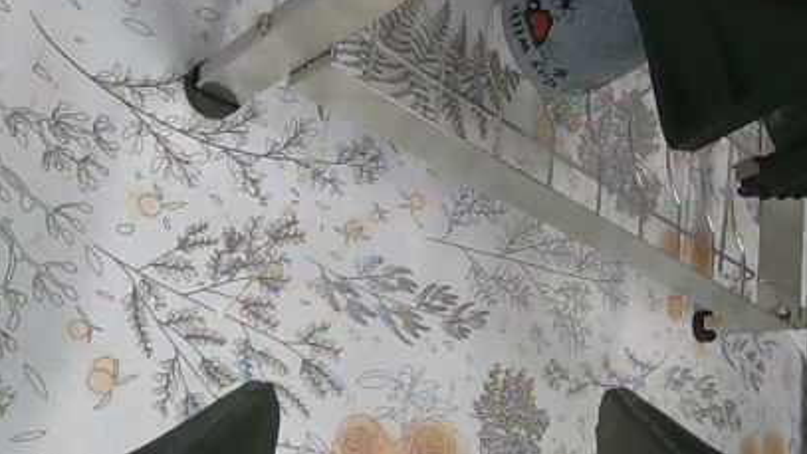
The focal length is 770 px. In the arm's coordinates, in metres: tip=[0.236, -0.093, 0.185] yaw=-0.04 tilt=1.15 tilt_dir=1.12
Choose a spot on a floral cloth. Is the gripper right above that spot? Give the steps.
Floral cloth: at (56, 260)
Where the gripper would land: (114, 398)
Gap right in the image ≈ -0.023 m
Gap up in the image ≈ 0.049 m
Image right, in the arm's axes = (cos(yaw), sin(yaw)) = (cos(-0.04), sin(-0.04)) = (0.999, -0.040)
Image up, in the arm's axes = (-sin(yaw), cos(yaw)) = (0.040, 0.999)
Move = gap right × image right + gap up × image up = -0.023 × (0.999, -0.040) + 0.049 × (0.040, 0.999) = (-0.021, 0.050) m
New position = tip + move = (0.236, -0.093) + (-0.021, 0.050) = (0.215, -0.043) m
Distance to move = √((-0.021)² + 0.050²) = 0.054 m
Lined up (within 0.02 m)? 0.054 ≥ 0.02, so no
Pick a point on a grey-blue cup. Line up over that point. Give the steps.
Grey-blue cup: at (572, 32)
Where the gripper would land: (114, 398)
Gap right in the image ≈ 0.161 m
Gap up in the image ≈ 0.162 m
Image right, in the arm's axes = (cos(yaw), sin(yaw)) = (cos(-0.04), sin(-0.04)) = (0.999, -0.040)
Image up, in the arm's axes = (-sin(yaw), cos(yaw)) = (0.040, 0.999)
Move = gap right × image right + gap up × image up = 0.161 × (0.999, -0.040) + 0.162 × (0.040, 0.999) = (0.167, 0.155) m
New position = tip + move = (0.236, -0.093) + (0.167, 0.155) = (0.403, 0.062) m
Distance to move = √(0.167² + 0.155²) = 0.228 m
Lined up before the move (within 0.02 m)? 0.228 ≥ 0.02, so no
